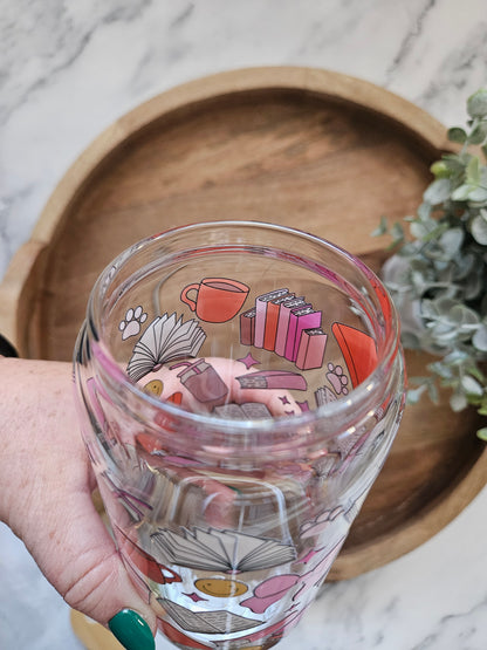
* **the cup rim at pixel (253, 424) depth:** 21.0 cm
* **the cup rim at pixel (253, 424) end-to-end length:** 6.7 cm
